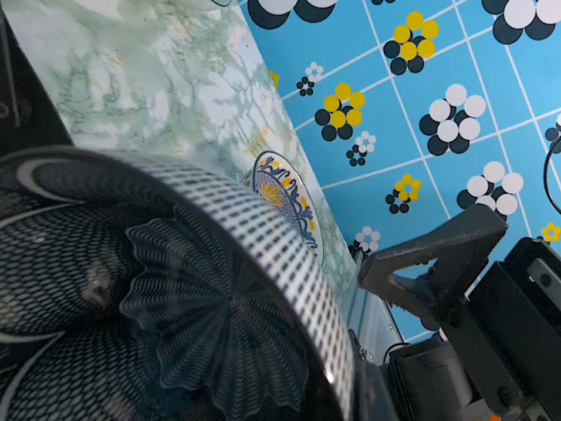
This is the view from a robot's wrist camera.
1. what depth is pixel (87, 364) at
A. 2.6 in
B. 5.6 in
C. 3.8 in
B
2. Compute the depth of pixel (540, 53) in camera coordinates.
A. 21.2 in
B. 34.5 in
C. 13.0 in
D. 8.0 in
A
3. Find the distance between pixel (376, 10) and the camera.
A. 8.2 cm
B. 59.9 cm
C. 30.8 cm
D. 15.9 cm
B
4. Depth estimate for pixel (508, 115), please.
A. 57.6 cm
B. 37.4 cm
A
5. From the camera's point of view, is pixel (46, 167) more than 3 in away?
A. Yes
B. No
A
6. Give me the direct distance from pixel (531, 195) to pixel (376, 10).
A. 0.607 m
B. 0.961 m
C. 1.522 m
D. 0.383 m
D
